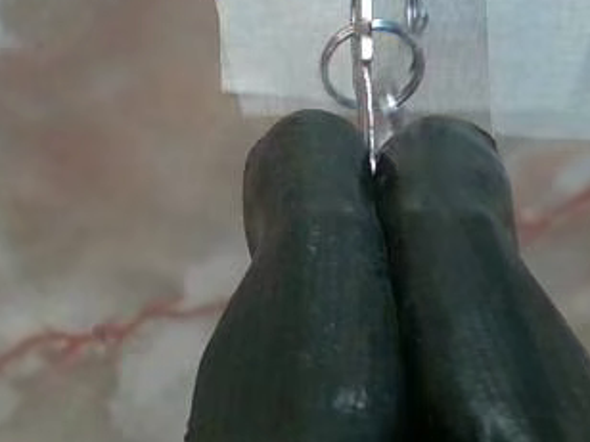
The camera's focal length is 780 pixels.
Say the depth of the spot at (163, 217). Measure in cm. roughly 20.1cm
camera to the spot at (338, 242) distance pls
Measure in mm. roughly 71mm
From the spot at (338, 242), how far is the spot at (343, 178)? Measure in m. roughly 0.017m
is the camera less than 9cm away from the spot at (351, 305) yes
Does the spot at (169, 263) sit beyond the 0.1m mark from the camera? yes
